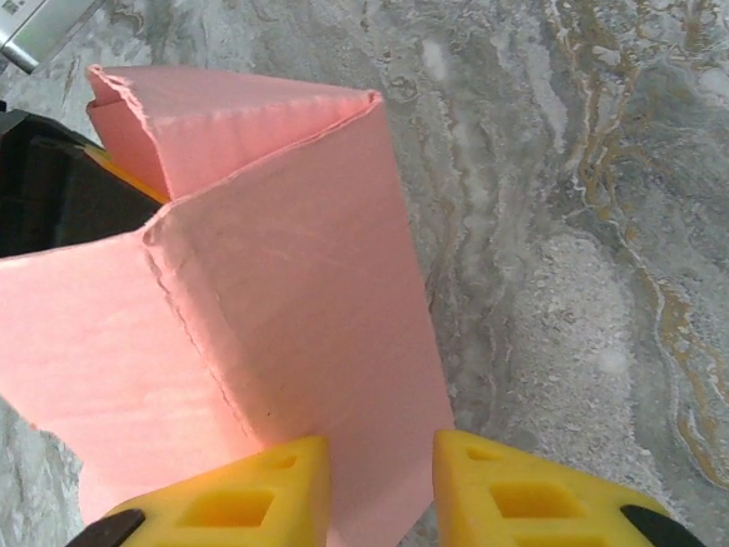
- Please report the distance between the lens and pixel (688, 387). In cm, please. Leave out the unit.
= 20.3
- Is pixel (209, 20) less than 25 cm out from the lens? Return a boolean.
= False
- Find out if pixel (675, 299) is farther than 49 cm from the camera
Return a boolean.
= False
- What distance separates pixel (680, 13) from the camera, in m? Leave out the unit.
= 0.240
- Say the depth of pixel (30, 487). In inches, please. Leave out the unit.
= 14.1
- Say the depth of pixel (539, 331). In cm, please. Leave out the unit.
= 23.5
